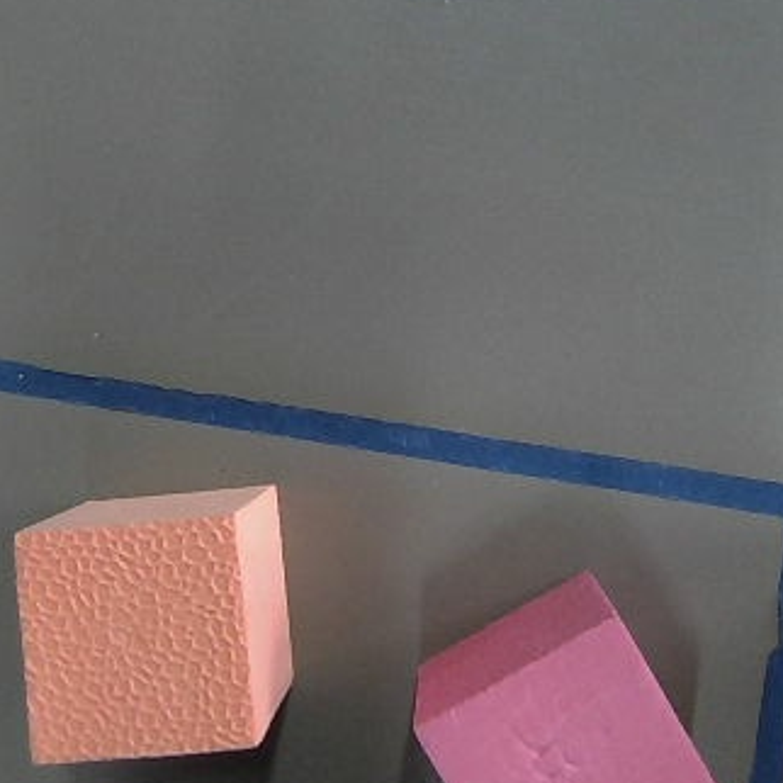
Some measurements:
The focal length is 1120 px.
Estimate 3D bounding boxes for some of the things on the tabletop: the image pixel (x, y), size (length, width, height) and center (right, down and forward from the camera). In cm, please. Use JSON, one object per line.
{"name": "orange foam cube", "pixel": [154, 626], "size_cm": [6.3, 6.3, 6.1], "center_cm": [-6.3, 6.1, 32.4]}

